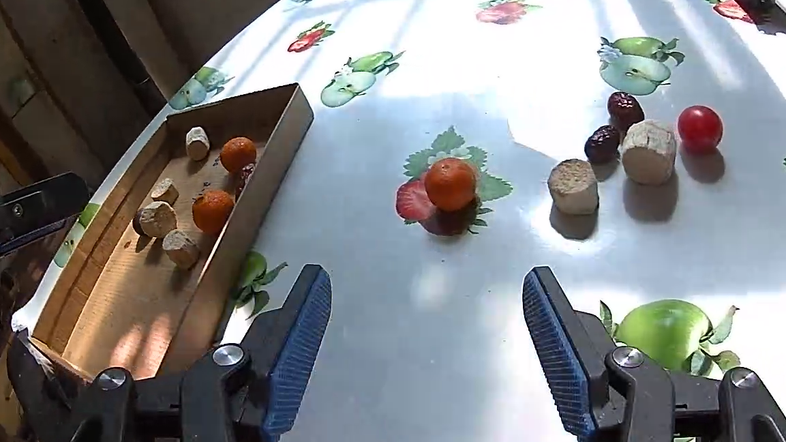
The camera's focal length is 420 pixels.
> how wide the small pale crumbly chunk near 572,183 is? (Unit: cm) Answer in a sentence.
The true width of the small pale crumbly chunk near 572,183 is 2.7 cm.
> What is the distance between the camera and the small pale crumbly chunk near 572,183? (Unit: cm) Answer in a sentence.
The z-distance from the camera to the small pale crumbly chunk near 572,183 is 22.0 cm.
